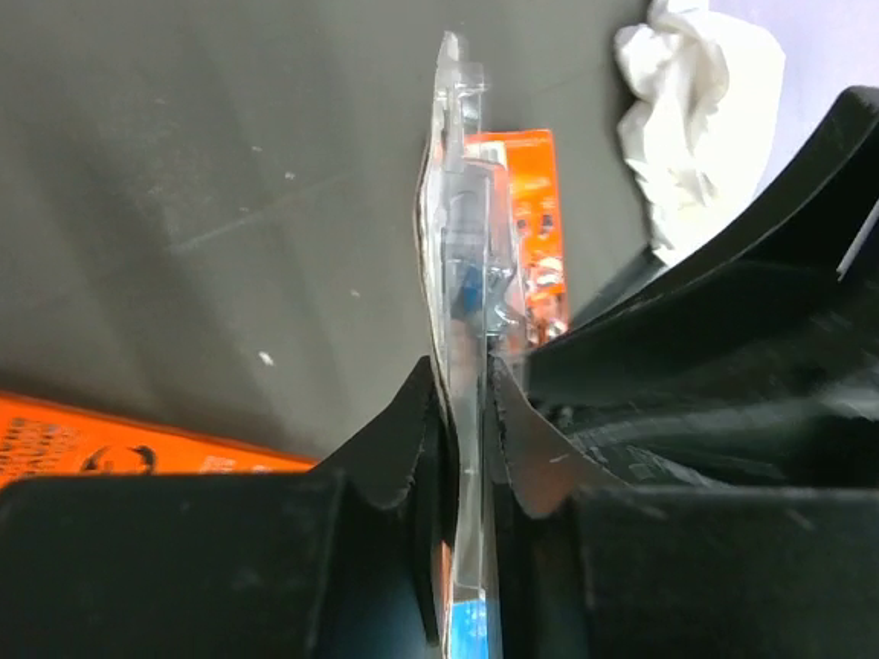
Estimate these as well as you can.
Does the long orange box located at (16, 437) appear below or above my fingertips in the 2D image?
below

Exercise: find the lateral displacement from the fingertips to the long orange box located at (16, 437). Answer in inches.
5.7 in left

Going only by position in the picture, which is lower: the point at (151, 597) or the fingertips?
the point at (151, 597)

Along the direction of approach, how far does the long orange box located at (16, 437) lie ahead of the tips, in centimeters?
0.5 cm

